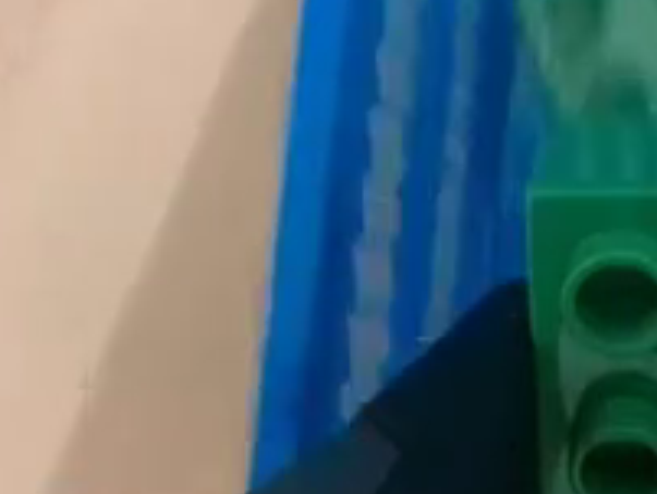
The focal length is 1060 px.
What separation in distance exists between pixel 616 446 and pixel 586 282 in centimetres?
1.6

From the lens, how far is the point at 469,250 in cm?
14.8

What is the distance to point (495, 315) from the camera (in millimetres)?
95

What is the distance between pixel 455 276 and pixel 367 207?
2.9cm

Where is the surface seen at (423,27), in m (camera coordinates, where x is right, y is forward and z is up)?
(0.011, 0.129, 0.026)

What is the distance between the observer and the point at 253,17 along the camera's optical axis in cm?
17.0

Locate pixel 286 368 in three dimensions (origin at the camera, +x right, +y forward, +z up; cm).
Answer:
(-0.3, 11.1, -1.2)

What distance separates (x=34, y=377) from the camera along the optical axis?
17.4 centimetres

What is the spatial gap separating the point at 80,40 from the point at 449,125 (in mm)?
66

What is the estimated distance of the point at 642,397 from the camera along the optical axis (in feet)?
0.29

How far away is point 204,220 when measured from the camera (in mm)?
170

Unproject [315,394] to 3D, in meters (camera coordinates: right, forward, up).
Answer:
(-0.001, 0.113, -0.015)

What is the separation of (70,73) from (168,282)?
0.117 feet

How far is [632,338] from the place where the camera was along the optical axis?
3.26 inches

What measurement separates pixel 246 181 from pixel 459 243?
3.9 cm

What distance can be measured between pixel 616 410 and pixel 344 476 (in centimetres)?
2.8

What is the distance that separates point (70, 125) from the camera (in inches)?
6.89

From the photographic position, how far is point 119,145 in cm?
17.3
